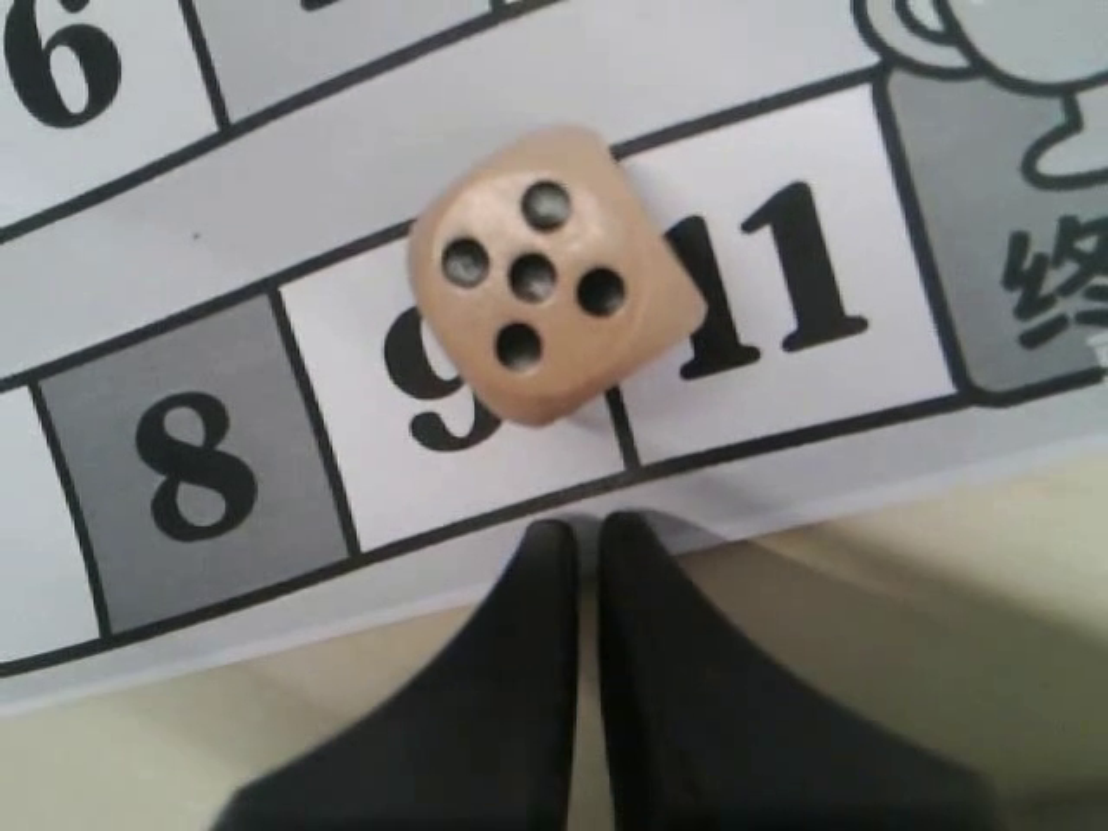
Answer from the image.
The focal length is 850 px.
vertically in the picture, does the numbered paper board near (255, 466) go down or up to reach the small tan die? Up.
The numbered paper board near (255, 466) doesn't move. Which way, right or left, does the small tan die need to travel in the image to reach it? Left.
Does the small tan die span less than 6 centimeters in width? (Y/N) Y.
